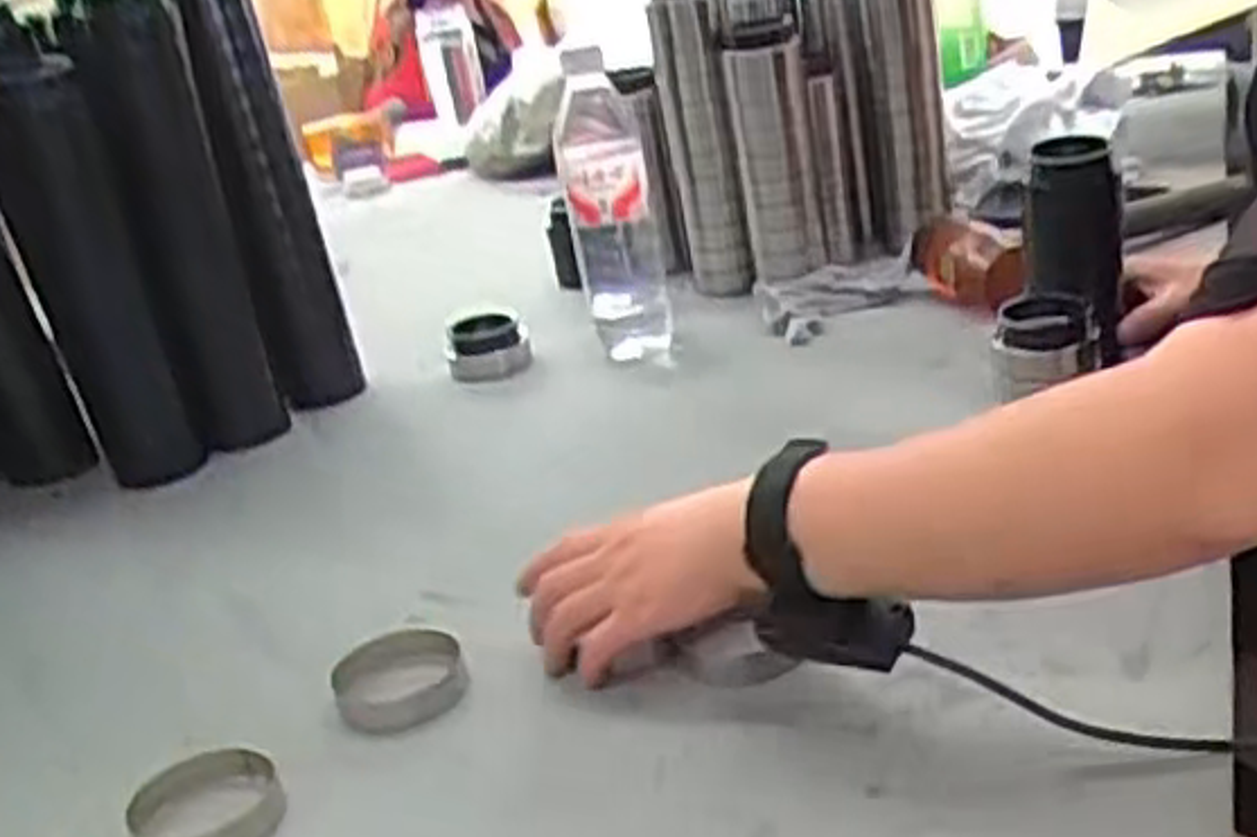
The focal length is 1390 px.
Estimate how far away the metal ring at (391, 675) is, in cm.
71.3
